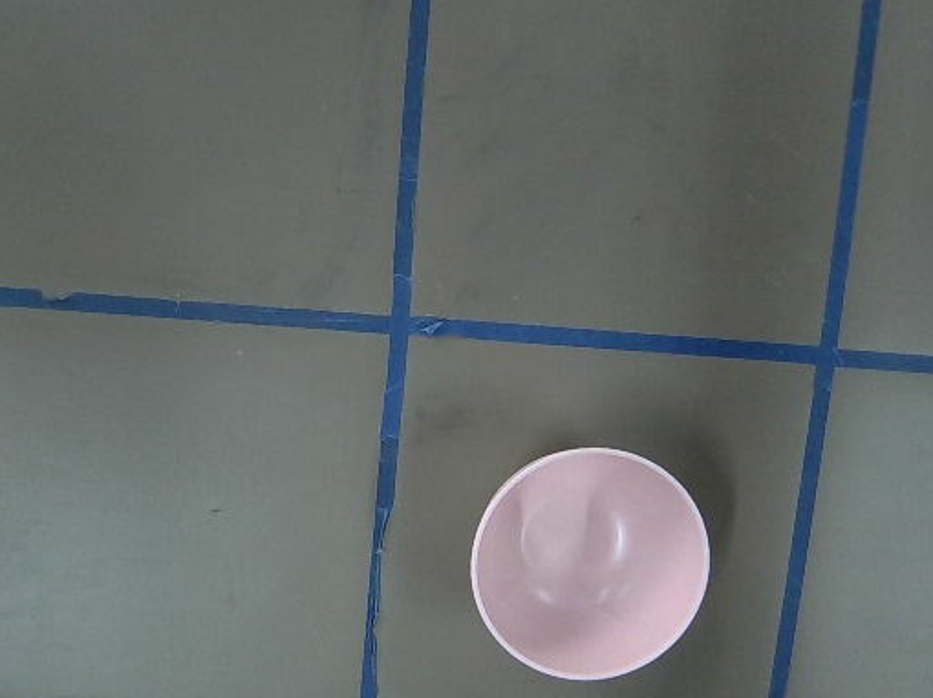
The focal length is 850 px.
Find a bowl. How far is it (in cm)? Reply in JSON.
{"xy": [593, 539], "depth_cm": 47.4}
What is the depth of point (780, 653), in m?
0.49
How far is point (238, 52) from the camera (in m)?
0.43
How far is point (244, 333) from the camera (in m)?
0.45
